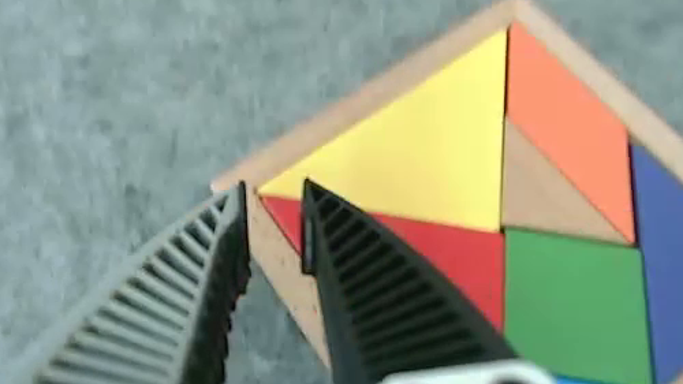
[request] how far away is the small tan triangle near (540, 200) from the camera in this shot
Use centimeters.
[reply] 17 centimeters
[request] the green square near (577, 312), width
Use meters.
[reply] 0.04 meters
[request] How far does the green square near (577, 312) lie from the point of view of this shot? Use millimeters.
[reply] 160 millimeters
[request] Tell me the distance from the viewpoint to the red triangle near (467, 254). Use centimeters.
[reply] 17 centimeters
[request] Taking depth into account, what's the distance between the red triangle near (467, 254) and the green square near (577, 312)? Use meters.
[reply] 0.03 meters
